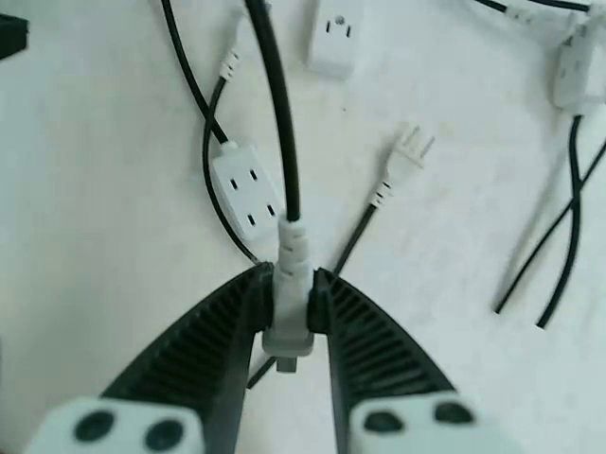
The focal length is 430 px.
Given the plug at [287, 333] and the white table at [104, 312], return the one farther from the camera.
The white table.
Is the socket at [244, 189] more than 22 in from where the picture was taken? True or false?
False.
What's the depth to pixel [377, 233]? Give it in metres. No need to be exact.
Approx. 0.26 m.
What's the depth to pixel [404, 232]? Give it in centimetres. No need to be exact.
Approx. 26 cm.
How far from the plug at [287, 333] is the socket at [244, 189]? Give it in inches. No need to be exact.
Approx. 5 in.
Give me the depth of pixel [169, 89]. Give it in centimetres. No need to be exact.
Approx. 26 cm.
